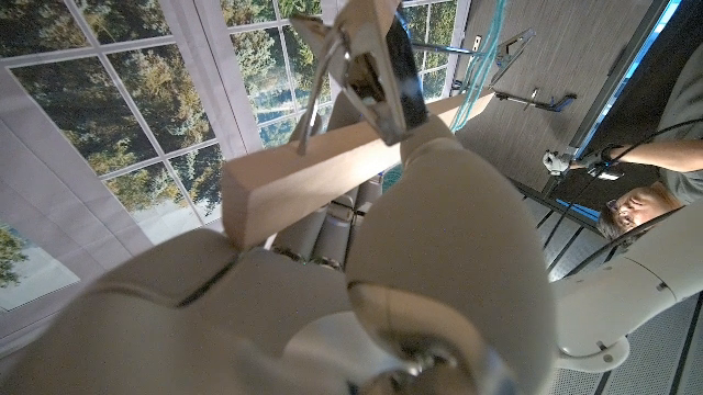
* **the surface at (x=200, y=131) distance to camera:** 22.4 inches
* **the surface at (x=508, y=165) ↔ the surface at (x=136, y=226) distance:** 88.8 inches
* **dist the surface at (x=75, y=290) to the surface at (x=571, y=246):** 91.9 inches
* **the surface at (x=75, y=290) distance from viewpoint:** 22.5 inches
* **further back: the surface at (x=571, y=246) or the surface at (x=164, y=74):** the surface at (x=571, y=246)
